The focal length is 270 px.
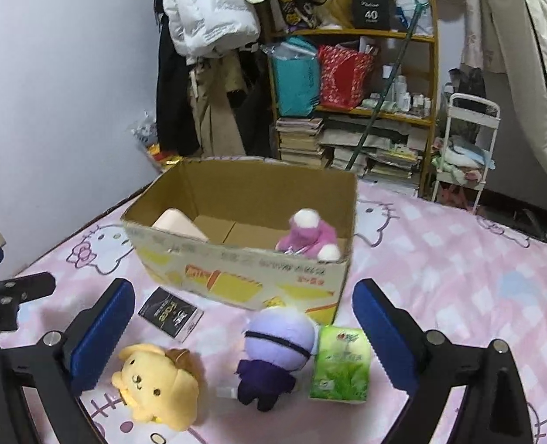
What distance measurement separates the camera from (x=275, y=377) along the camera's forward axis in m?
0.215

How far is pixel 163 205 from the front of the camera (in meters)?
0.339

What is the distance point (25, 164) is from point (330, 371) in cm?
124.1

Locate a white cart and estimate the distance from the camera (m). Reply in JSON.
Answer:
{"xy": [463, 151], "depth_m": 0.764}

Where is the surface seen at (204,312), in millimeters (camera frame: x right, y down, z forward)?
(-79, 108, 298)

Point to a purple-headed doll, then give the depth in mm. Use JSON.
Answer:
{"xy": [276, 356], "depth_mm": 221}

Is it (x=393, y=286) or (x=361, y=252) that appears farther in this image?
(x=361, y=252)

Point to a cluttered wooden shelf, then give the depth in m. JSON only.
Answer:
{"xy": [394, 116], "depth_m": 0.900}

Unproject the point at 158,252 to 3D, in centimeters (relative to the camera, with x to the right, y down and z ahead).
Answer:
(-12.4, 3.4, 27.4)

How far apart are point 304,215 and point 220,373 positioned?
0.175m

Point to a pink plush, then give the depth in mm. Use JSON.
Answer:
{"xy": [309, 234], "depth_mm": 228}

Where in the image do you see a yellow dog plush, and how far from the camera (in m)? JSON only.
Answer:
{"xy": [158, 386], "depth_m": 0.179}

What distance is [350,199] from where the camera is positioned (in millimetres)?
307

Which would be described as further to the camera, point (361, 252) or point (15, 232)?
point (15, 232)

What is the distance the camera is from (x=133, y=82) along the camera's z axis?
1.020 m

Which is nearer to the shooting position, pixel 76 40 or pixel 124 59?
pixel 76 40

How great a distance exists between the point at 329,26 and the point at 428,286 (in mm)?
998

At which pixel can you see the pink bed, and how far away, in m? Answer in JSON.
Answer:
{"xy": [463, 264], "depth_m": 0.318}

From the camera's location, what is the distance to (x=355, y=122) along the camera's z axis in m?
1.028

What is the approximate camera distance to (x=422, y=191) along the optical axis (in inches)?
39.91

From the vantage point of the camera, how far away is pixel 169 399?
0.173 metres

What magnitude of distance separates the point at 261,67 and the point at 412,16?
0.751 metres

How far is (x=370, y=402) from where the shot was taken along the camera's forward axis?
203mm
